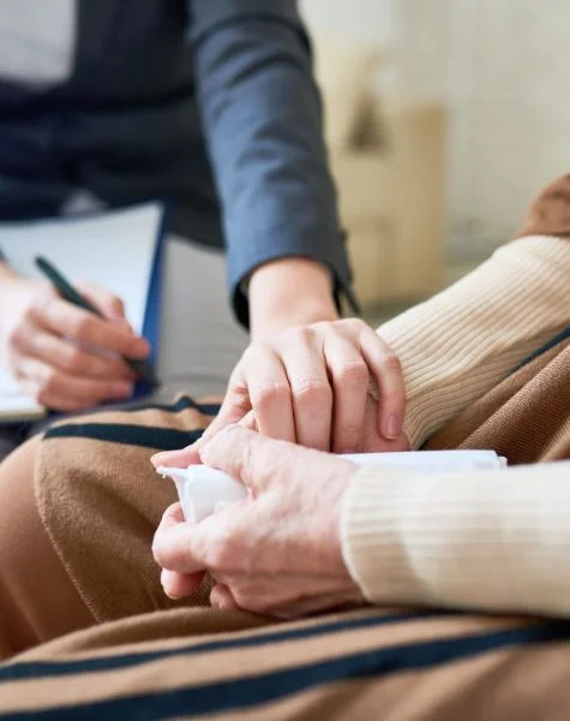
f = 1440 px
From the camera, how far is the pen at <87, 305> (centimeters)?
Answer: 99.9 centimeters
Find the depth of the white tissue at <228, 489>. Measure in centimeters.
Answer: 68.6 centimeters
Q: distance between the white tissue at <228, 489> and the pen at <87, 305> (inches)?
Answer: 13.7 inches
